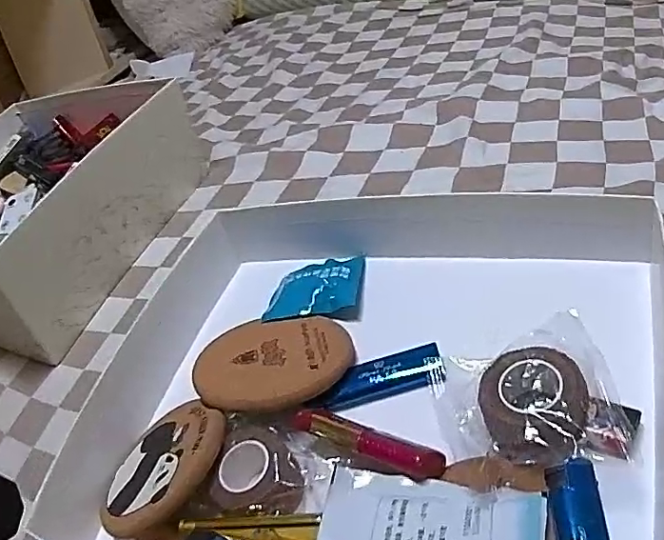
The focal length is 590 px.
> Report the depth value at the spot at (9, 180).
about 63.2cm
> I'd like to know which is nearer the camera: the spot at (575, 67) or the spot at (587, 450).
the spot at (587, 450)
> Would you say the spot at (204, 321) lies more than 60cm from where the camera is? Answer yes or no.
no
